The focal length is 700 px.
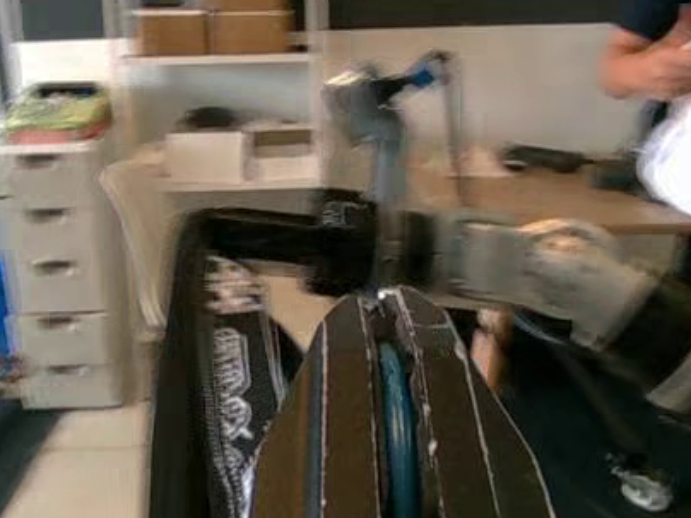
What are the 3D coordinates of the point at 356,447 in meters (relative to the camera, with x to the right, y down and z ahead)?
(0.001, 0.019, 0.073)

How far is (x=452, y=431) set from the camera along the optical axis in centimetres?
7.5

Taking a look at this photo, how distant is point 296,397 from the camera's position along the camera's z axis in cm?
8.3

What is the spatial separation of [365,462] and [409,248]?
0.33 m

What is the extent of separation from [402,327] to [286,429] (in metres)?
0.02

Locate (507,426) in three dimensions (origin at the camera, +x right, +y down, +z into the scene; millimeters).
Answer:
(18, 19, 79)

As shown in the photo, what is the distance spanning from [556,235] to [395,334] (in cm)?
32.3

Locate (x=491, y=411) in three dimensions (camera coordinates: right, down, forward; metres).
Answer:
(0.017, 0.017, 0.080)

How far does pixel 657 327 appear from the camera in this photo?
37.9cm

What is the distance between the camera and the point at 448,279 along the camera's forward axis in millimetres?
403

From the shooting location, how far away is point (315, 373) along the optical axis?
0.08 m

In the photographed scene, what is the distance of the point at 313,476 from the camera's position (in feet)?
0.23

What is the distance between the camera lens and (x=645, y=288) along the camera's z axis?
38.2 cm

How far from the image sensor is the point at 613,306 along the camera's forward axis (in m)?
0.38

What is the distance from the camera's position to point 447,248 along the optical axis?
1.308 ft
